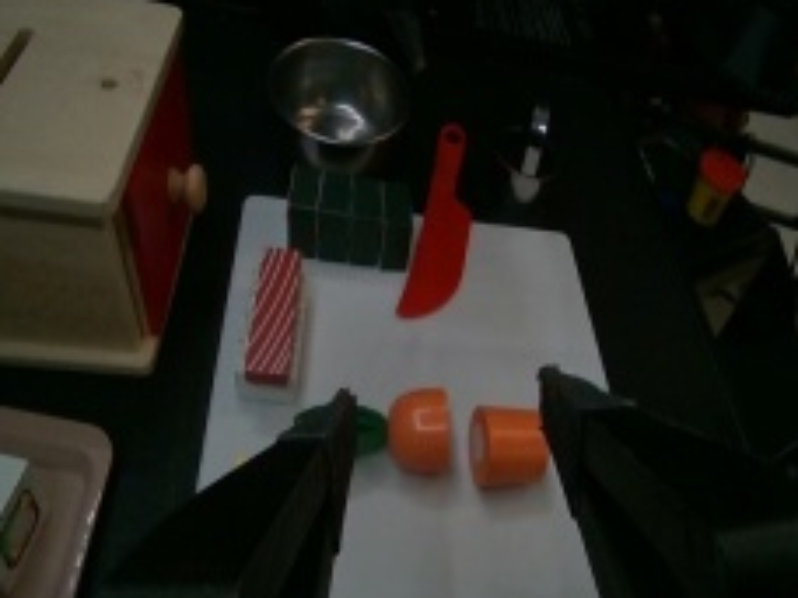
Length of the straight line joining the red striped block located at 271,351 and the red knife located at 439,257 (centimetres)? Best guess: 15.8cm.
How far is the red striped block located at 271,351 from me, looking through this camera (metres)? The depth is 0.320m.
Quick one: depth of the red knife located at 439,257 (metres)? 0.432m.
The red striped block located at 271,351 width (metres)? Around 0.027m across.
